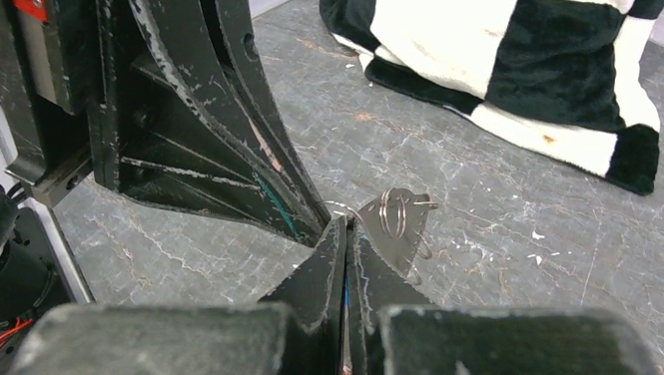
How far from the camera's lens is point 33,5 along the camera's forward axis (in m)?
0.096

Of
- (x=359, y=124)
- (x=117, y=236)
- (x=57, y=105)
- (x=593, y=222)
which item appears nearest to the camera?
(x=57, y=105)

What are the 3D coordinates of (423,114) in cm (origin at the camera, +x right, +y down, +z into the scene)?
(10.9, -8.6, 50.2)

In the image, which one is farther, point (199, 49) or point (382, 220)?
point (382, 220)

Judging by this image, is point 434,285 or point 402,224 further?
point 402,224

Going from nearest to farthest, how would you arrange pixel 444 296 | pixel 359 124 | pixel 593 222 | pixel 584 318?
pixel 584 318 < pixel 444 296 < pixel 593 222 < pixel 359 124

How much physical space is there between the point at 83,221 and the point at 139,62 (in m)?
0.401

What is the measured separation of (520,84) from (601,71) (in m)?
0.082

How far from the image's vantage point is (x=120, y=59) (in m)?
0.116

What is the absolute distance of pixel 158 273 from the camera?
1.361 ft

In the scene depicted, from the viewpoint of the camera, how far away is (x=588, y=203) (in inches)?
16.17

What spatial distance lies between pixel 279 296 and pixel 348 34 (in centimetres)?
52.5

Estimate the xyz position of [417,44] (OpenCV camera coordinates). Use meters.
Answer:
(0.097, -0.161, 0.477)

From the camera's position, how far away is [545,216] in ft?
1.336

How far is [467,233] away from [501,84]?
6.50 inches

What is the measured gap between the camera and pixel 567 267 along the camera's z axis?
0.376 meters

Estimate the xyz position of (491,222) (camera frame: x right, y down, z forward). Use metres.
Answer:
(0.154, 0.034, 0.409)

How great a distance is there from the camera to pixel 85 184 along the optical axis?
488 mm

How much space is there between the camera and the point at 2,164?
517mm

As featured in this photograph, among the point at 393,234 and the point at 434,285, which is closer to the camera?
the point at 434,285

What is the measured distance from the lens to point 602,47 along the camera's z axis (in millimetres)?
427

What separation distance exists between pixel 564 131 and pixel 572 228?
0.375 ft

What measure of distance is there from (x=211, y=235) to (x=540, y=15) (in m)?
0.382
